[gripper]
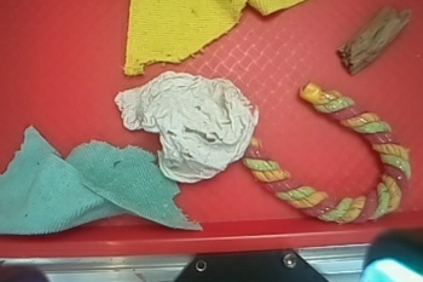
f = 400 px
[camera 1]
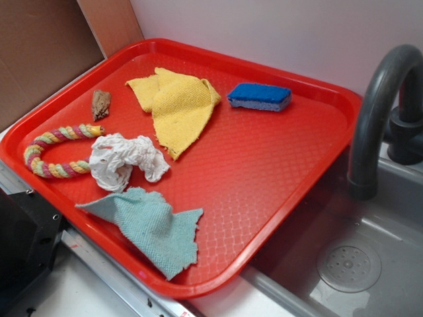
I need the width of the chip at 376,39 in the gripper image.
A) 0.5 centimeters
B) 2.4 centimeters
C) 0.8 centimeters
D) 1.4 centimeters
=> B) 2.4 centimeters
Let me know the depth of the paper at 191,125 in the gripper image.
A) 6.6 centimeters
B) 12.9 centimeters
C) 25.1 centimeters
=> C) 25.1 centimeters
